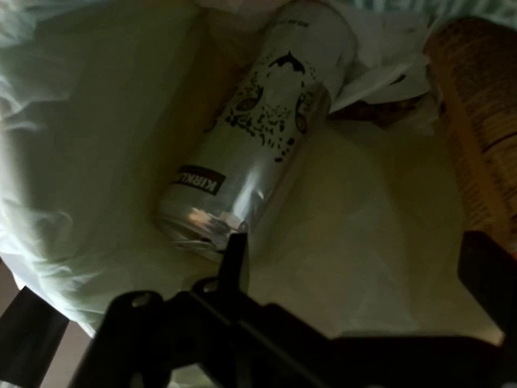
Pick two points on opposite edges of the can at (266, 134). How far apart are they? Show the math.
Real span: about 4.4 cm
Endpoints: (223, 107), (295, 153)
Span in the image = sqrt((295 - 223)^2 + (153 - 107)^2) = 85 px
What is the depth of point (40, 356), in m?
0.52
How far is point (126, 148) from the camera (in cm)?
16.6
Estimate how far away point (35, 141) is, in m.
0.12
